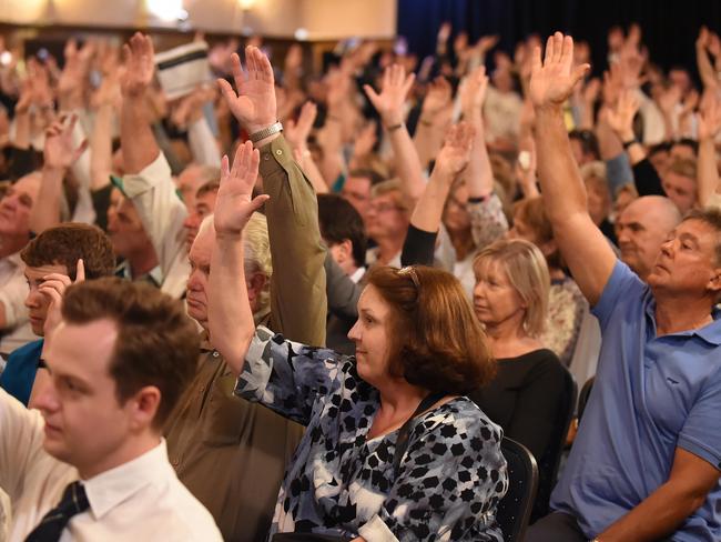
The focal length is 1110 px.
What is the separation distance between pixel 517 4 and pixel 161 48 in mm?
4609

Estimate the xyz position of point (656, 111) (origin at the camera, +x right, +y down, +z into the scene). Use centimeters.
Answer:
(237, -128, 889)

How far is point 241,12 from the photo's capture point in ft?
45.7

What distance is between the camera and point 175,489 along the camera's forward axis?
61.6 inches

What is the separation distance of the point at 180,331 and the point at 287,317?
809mm

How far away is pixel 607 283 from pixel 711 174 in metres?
1.87

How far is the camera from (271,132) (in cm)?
239

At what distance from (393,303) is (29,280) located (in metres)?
1.06

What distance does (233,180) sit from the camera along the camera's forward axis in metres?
2.15

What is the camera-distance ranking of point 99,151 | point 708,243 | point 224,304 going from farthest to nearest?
1. point 99,151
2. point 708,243
3. point 224,304

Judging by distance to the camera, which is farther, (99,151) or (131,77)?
(99,151)

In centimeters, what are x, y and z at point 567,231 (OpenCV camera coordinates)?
(51, -10, 274)

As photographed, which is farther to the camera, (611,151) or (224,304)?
(611,151)

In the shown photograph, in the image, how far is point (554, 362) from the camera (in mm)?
2994

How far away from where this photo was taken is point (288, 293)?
7.65 feet

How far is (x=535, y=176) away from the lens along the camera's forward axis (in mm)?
4707

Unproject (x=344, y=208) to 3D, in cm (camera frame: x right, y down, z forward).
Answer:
(-5, -20, 362)

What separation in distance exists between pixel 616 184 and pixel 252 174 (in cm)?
310

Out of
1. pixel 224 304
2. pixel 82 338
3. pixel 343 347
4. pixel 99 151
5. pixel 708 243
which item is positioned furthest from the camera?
pixel 99 151

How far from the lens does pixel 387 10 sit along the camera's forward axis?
48.7ft

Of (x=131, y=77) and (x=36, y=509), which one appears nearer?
(x=36, y=509)

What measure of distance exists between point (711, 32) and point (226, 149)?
20.3 feet

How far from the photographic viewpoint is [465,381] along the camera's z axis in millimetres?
2131
